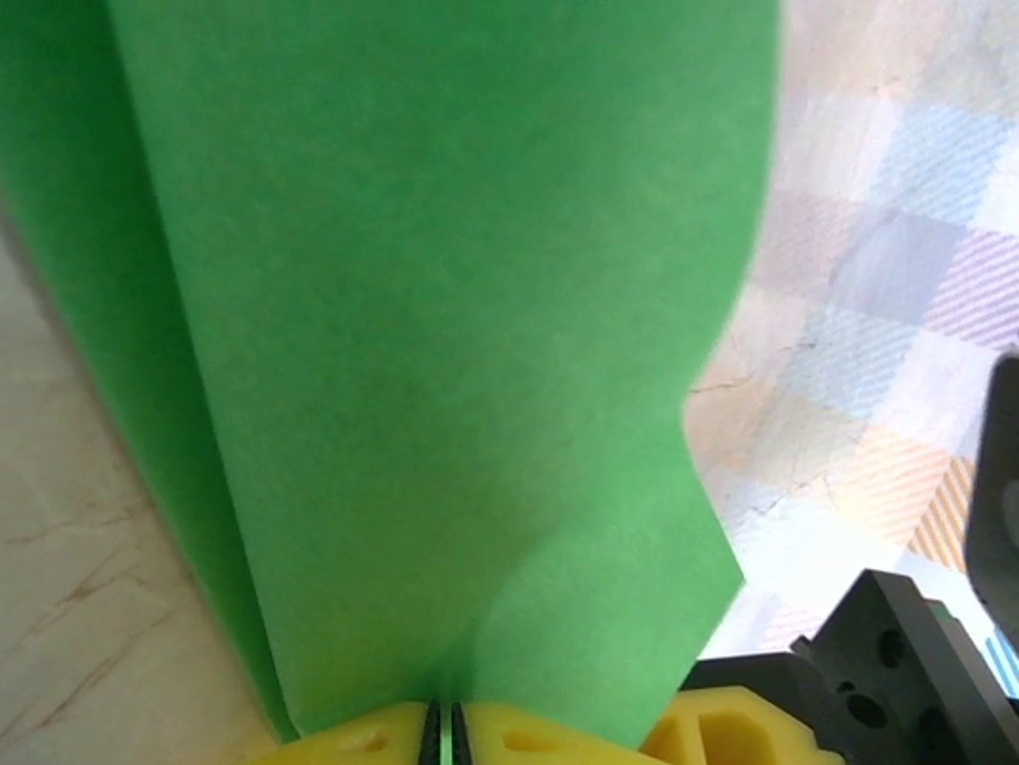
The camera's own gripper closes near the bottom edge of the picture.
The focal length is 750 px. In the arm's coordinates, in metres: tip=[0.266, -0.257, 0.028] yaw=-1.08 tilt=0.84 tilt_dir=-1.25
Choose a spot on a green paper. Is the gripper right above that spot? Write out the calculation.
Green paper: pixel (446, 228)
Going straight down, the gripper lands at: (378, 688)
Offset right in the picture ≈ 0.010 m
Offset up in the picture ≈ 0.059 m
Picture right, in the arm's axes = (cos(yaw), sin(yaw)) = (cos(-1.08), sin(-1.08)) = (0.471, -0.882)
Picture up, in the arm's axes = (-sin(yaw), cos(yaw)) = (0.882, 0.471)
Move = offset right × picture right + offset up × picture up = 0.010 × (0.471, -0.882) + 0.059 × (0.882, 0.471) = (0.057, 0.019) m
Target = tip + move = (0.266, -0.257) + (0.057, 0.019) = (0.323, -0.238) m
Length of the move = √(0.057² + 0.019²) = 0.060 m
Lined up (within 0.02 m)? 0.060 ≥ 0.02, so no
